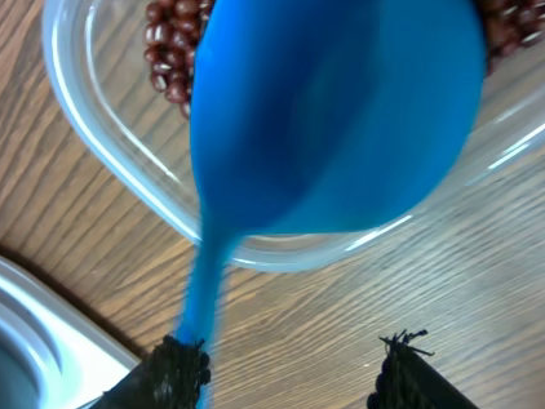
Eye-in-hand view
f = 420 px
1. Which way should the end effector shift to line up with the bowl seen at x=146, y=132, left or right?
Hmm, left.
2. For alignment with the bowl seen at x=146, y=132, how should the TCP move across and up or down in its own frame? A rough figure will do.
Move the gripper 7 centimeters left and 2 centimeters up.
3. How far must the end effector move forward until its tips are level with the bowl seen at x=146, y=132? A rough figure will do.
Approximately 13 centimeters.
